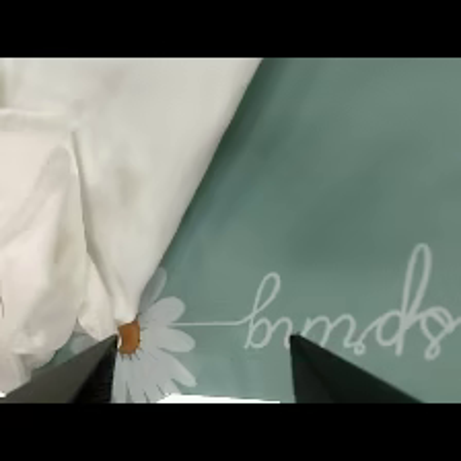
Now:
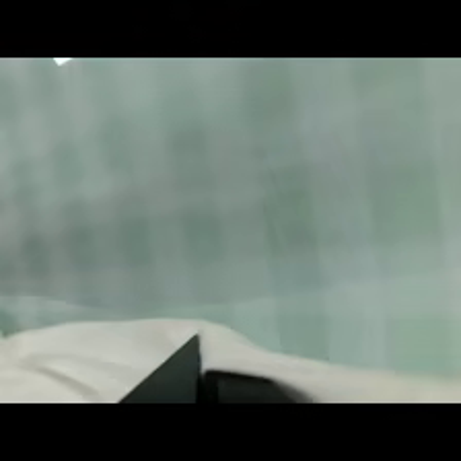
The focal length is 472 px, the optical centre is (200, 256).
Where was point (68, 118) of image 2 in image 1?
out of view
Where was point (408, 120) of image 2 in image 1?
out of view
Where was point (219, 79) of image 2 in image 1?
out of view
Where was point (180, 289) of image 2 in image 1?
out of view
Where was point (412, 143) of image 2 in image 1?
out of view
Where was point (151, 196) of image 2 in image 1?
out of view
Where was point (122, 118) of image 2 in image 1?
out of view
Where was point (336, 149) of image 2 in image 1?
out of view
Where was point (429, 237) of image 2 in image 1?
out of view
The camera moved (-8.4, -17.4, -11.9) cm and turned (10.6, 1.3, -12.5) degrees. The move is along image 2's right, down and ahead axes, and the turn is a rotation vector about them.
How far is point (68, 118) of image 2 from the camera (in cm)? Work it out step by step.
Same point in image 1: out of view, so can't triangulate
Depth ≈ 46.5 cm
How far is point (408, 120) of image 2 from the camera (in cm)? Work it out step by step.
Same point in image 1: out of view, so can't triangulate
Depth ≈ 28.6 cm
